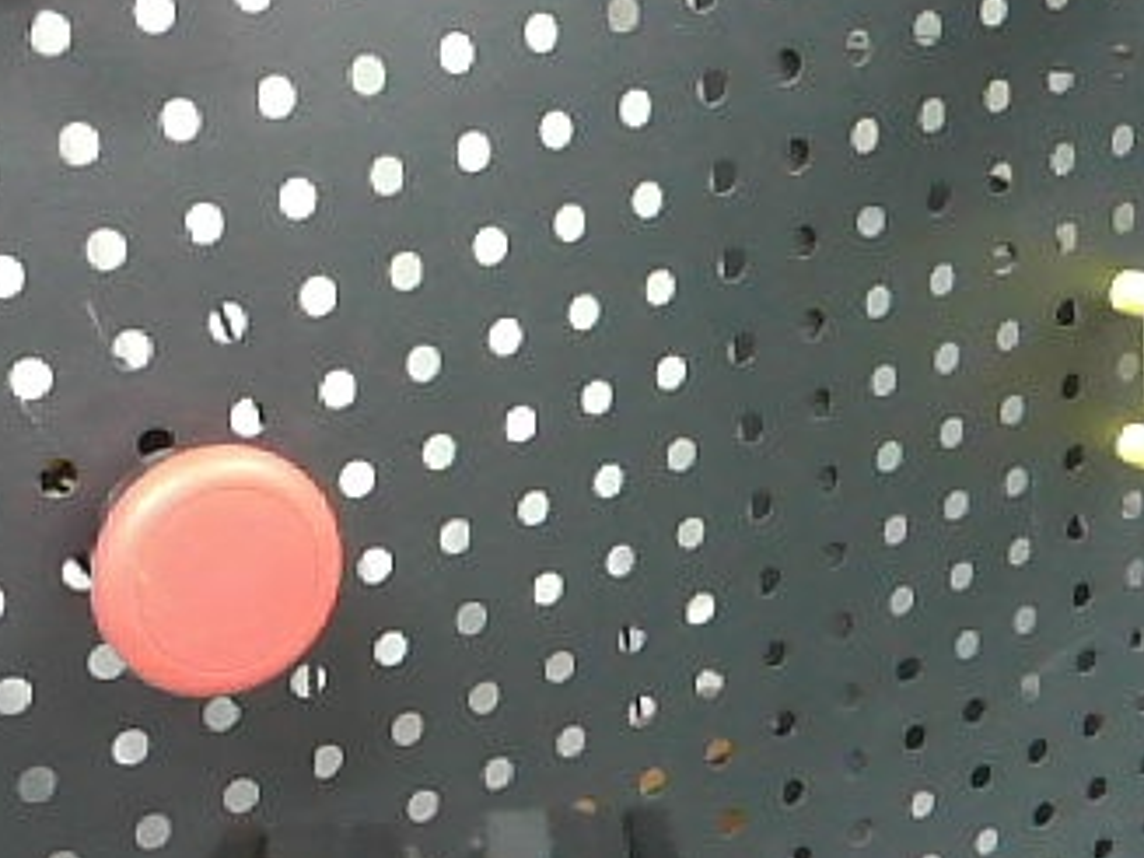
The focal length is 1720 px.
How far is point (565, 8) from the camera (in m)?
0.28
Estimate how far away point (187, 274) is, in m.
0.26
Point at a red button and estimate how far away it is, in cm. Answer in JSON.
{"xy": [218, 572], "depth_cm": 25.6}
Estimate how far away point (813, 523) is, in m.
0.33
